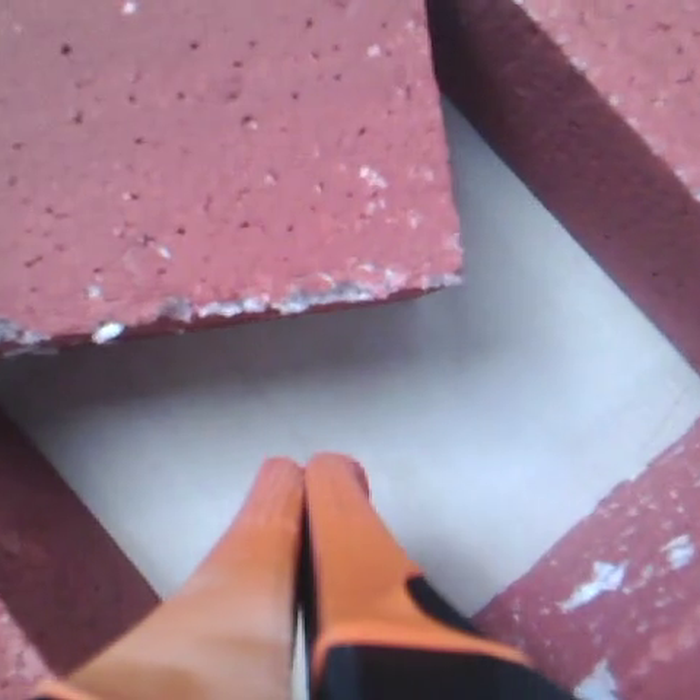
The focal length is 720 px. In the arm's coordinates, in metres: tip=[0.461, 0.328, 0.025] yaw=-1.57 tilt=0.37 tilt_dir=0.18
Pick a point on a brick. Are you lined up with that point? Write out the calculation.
Brick: pixel (632, 113)
Going straight down, the gripper lands at: (308, 510)
Gap right in the picture ~ 0.050 m
Gap up in the picture ~ 0.065 m
Picture right, in the arm's axes = (cos(yaw), sin(yaw)) = (cos(-1.57), sin(-1.57)) = (0.001, -1.000)
Picture up, in the arm's axes = (-sin(yaw), cos(yaw)) = (1.000, 0.001)
Move = gap right * picture right + gap up * picture up = 0.050 * (0.001, -1.000) + 0.065 * (1.000, 0.001) = (0.065, -0.050) m
New position = tip + move = (0.461, 0.328) + (0.065, -0.050) = (0.526, 0.278) m
Length of the move = sqrt(0.065**2 + (-0.050)**2) = 0.082 m
Lined up (within 0.02 m)? 0.082 >= 0.02, so no
